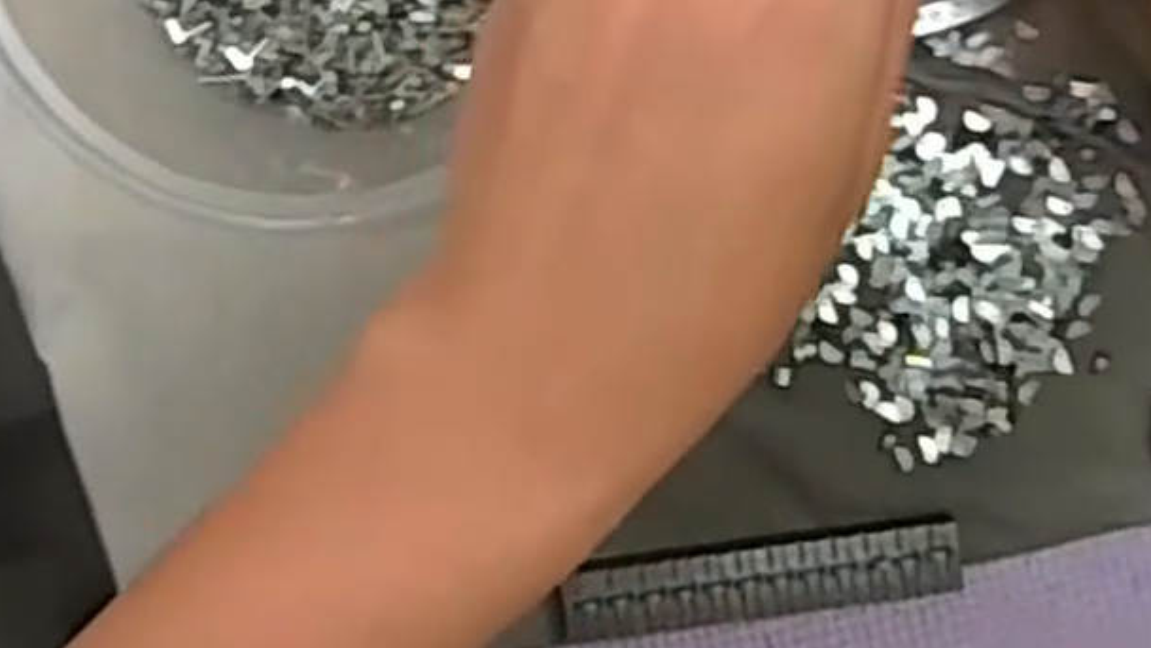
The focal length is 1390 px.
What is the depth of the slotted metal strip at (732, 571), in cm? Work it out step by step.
Endpoints: (553, 607), (961, 553)
Actual size: about 10.3 cm
Apparent size = sqrt((961 - 553)^2 + (607 - 553)^2) = 412 px
Depth = focal length * actual size / apparent size = 1390 * 10.3 / 412 = 34.8 cm
